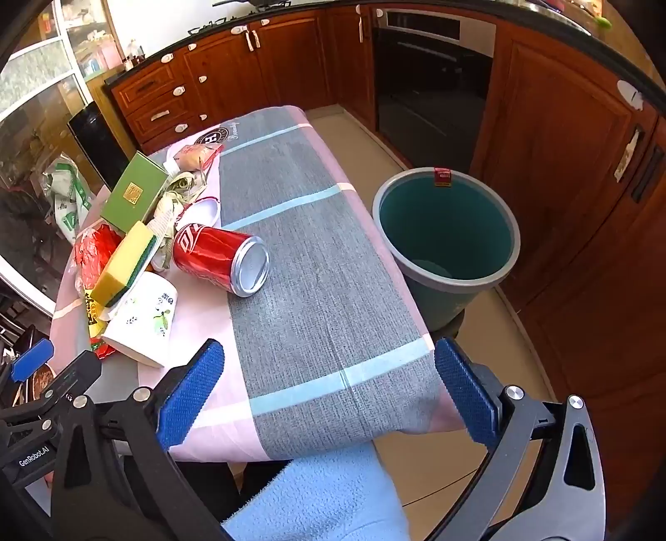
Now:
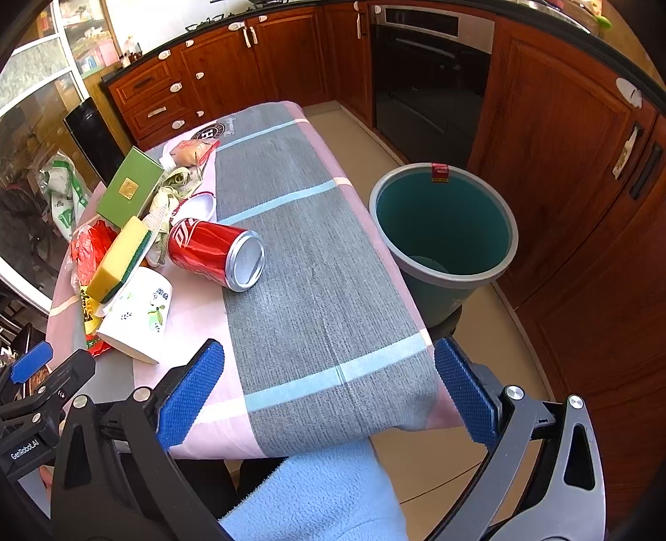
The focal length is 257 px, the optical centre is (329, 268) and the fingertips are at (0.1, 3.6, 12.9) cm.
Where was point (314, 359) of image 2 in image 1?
[318, 363]
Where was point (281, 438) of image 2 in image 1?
[285, 441]
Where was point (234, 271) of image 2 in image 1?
[239, 277]
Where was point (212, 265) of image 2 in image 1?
[217, 270]
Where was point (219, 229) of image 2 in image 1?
[224, 235]
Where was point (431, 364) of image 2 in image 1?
[433, 367]
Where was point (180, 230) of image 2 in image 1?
[185, 236]
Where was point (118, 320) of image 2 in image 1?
[123, 324]
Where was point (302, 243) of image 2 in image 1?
[306, 248]
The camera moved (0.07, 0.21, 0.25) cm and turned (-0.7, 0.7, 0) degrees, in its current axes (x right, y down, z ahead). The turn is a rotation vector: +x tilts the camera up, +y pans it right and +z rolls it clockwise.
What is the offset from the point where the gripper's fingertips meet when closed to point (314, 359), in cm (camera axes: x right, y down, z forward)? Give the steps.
Same point in image 1: (318, 363)
Lens distortion: small
Corrected for the turn = (318, 363) rotated by (0.7, -0.7, 0) degrees = (315, 360)
Shift in x = 315 − 314 = 1 px, too small to triangulate
Depth ≈ 20.0 cm
Right of the camera ≈ -1.3 cm
Down from the camera ≈ 7.5 cm
Offset = (right, down, depth) − fingertips = (-1.3, 7.5, 20.0) − (0.1, 3.6, 12.9) = (-1.4, 3.9, 7.1) cm
Between the fingers? no
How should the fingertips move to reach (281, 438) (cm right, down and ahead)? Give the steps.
Same point in image 1: (285, 441)
Lens distortion: too large to triangulate
Depth ≈ 16.6 cm
Right of the camera ≈ -3.8 cm
Down from the camera ≈ 13.3 cm
Offset = (right, down, depth) − fingertips = (-3.8, 13.3, 16.6) − (0.1, 3.6, 12.9) = (-3.9, 9.7, 3.7) cm
Between the fingers? no
